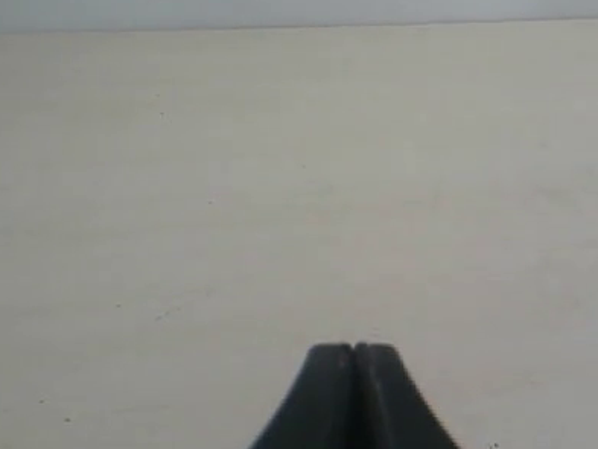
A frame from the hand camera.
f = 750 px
Quick one: depth of the point at (582,108)? (Unit: millimeters)
roughly 559 millimetres
Report the point-to-point distance between the point at (297,204) and the point at (254,358). (Unit: millimeters)
roughly 126 millimetres
Looking at this photo, what's the depth of the point at (128,212)? (Unit: millimeters)
roughly 448 millimetres
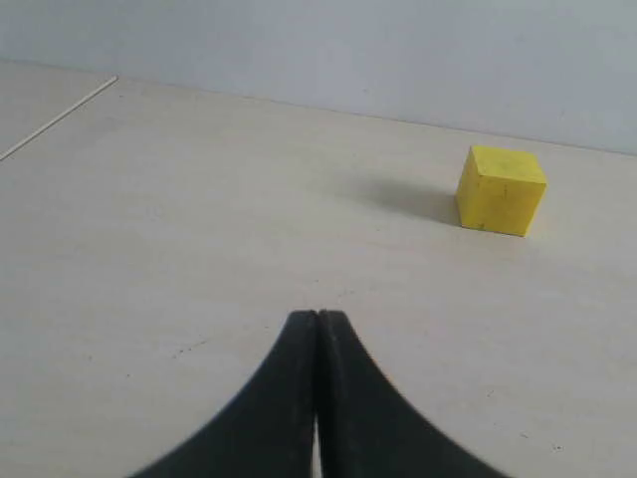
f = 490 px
Quick one: depth of the point at (328,78)? (Unit: millimeters)
roughly 660 millimetres
Report the point-to-point distance between the point at (466,77) and the point at (56,277). (Unit: millimeters)
roughly 523 millimetres
Looking at this photo, what's the depth of the point at (387,409)? (Unit: millimeters)
roughly 76 millimetres
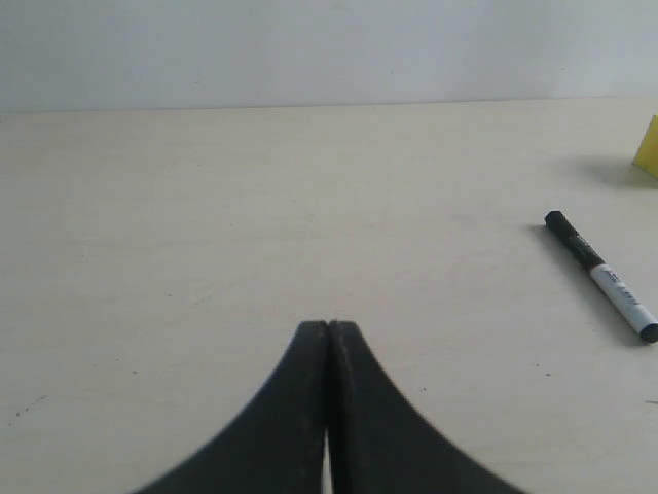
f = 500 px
Quick one: depth of the point at (122,113)? (Unit: millimeters)
roughly 637 millimetres
Report the point-to-point distance between the point at (291,363) and the point at (170,387). (Unit: millimeters)
roughly 246 millimetres
Looking at this photo, what's the depth of the point at (652,93)? (Unit: millimeters)
roughly 800 millimetres
